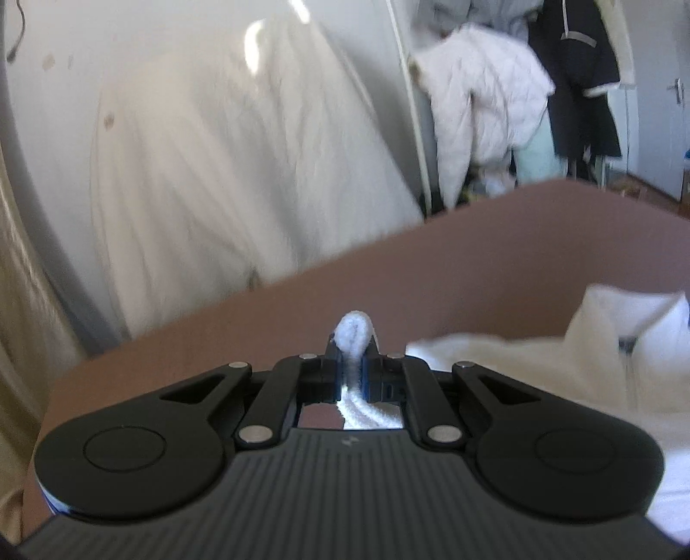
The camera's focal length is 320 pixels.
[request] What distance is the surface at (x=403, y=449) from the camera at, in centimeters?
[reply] 6 centimeters
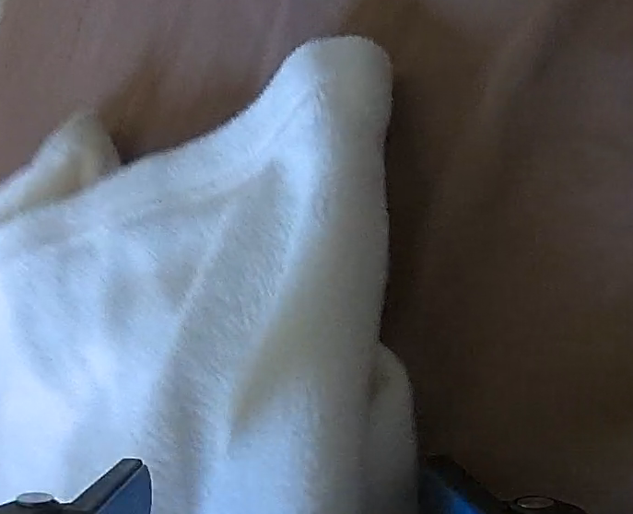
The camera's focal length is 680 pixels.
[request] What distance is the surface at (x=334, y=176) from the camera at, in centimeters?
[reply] 15 centimeters
